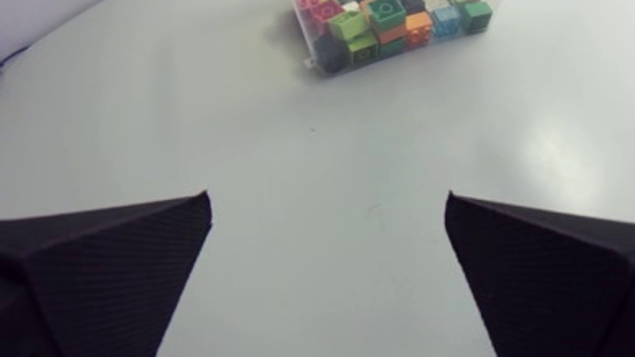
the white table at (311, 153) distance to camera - 14.4in
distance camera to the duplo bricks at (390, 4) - 12.5in
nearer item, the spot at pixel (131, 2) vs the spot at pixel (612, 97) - the spot at pixel (612, 97)
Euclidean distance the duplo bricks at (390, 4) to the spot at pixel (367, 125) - 4.9in
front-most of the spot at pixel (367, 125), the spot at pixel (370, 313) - the spot at pixel (370, 313)
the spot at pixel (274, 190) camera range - 14.0in
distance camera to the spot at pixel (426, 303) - 11.6in
